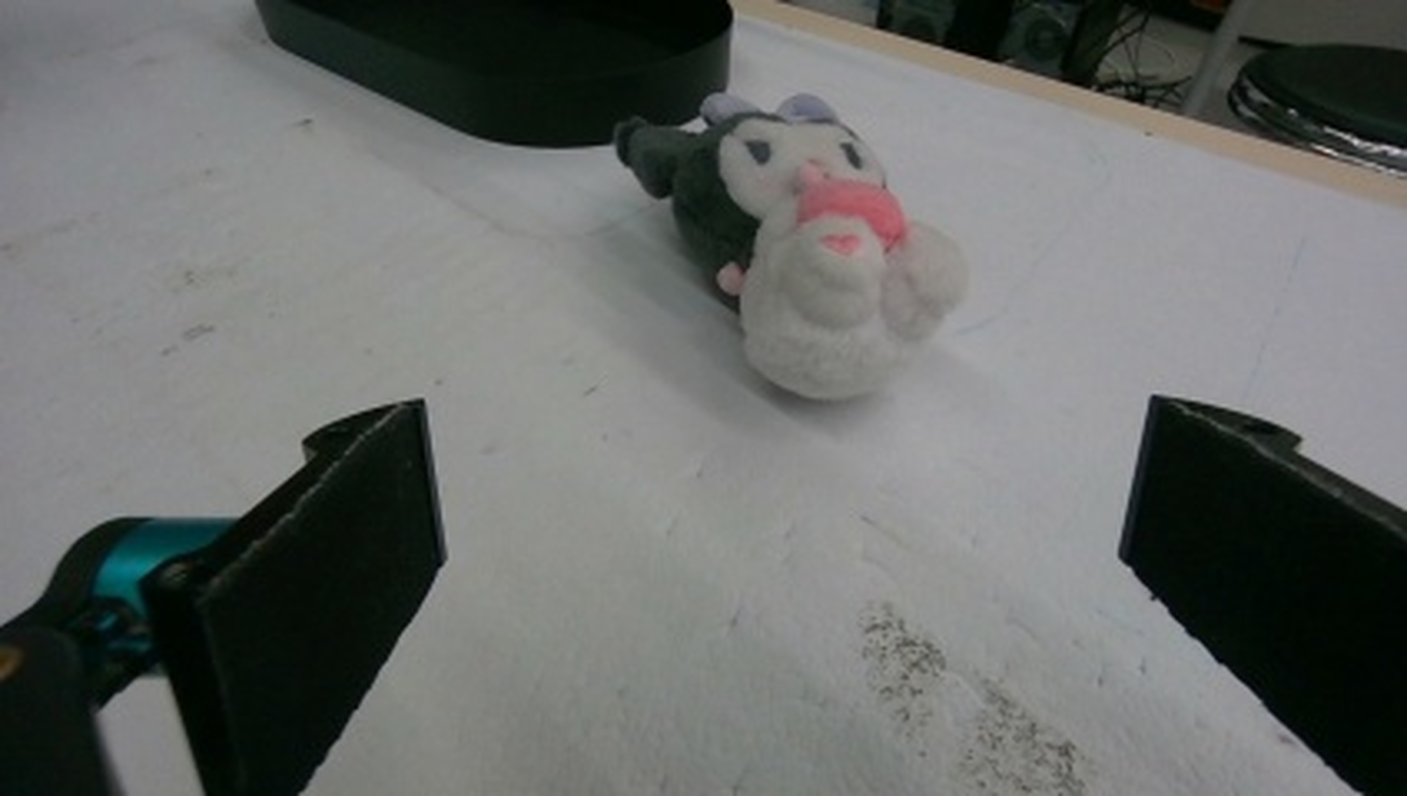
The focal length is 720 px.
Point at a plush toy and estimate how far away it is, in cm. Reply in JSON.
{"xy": [841, 276], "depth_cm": 16.2}
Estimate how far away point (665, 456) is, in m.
0.187
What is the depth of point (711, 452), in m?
0.189
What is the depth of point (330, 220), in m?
0.266
